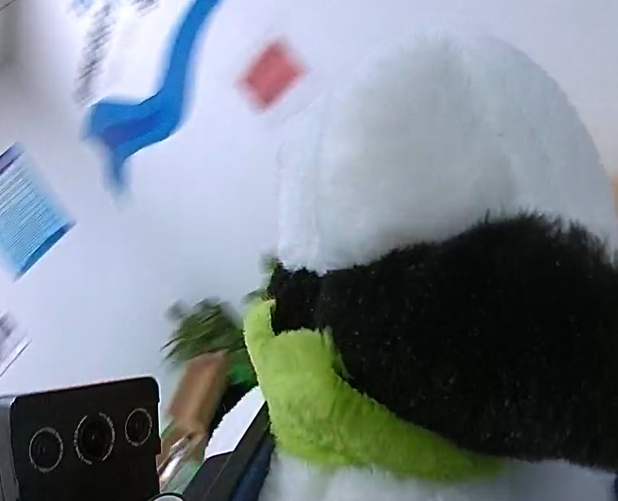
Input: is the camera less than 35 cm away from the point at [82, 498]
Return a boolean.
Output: True
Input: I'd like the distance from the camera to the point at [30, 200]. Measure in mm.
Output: 2415 mm.
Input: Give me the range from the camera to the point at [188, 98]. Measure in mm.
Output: 1551 mm.
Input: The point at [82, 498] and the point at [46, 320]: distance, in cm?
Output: 267.2 cm.
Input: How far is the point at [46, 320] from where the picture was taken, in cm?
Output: 243.4 cm.
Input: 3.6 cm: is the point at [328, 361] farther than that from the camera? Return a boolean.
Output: True
